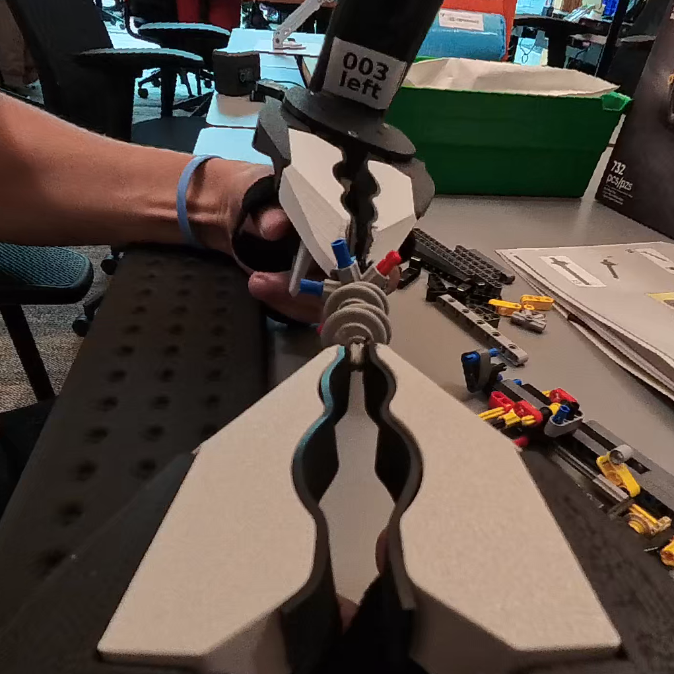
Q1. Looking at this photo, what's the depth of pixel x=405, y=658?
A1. Pixel x=405, y=658 has a depth from the camera of 6.7 inches.

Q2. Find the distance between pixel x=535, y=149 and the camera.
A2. From the lens, pixel x=535, y=149 is about 22.7 inches away.

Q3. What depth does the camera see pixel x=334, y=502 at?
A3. The range from the camera to pixel x=334, y=502 is 9.1 inches.

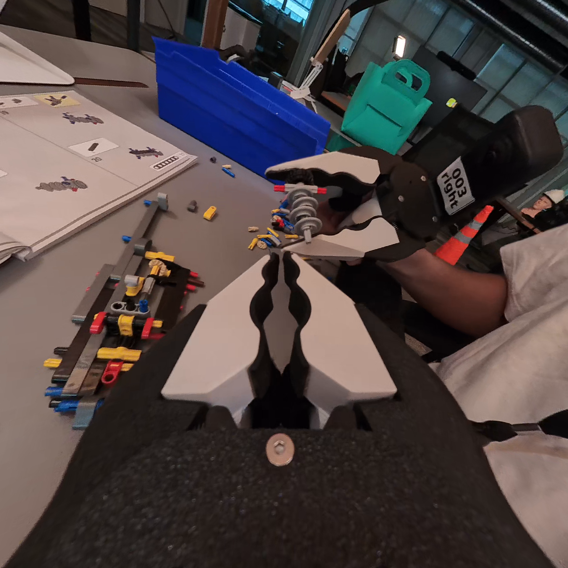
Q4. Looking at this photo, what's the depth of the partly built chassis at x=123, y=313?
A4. The partly built chassis at x=123, y=313 has a depth from the camera of 6.3 inches.

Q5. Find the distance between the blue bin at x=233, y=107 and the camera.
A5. From the lens, the blue bin at x=233, y=107 is about 14.7 inches away.

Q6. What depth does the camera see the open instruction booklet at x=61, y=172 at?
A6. The range from the camera to the open instruction booklet at x=61, y=172 is 9.4 inches.

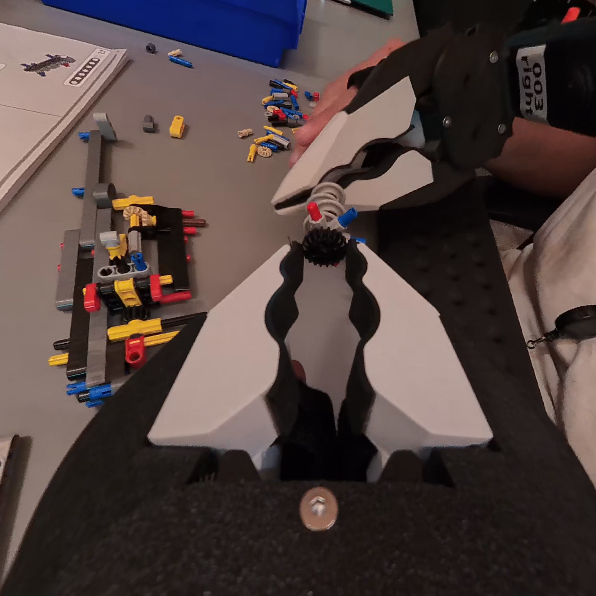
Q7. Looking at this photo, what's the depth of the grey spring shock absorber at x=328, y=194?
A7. The grey spring shock absorber at x=328, y=194 has a depth from the camera of 6.4 inches.

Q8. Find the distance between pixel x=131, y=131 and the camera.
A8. From the lens, pixel x=131, y=131 is about 10.8 inches away.

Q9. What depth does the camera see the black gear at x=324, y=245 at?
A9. The range from the camera to the black gear at x=324, y=245 is 5.6 inches.

